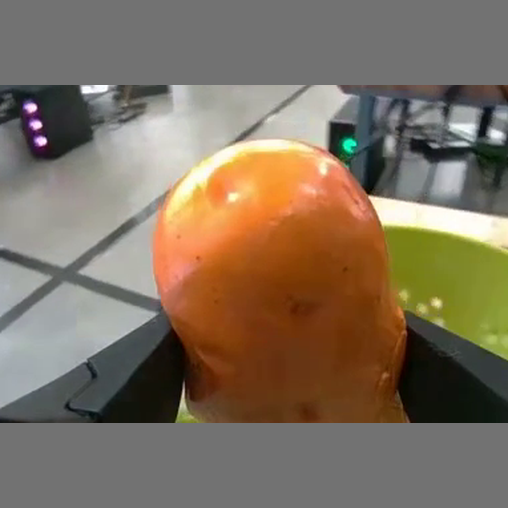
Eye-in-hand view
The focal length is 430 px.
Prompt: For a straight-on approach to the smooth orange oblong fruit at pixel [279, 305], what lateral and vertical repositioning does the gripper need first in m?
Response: 0.004 m to the left and 0.020 m up

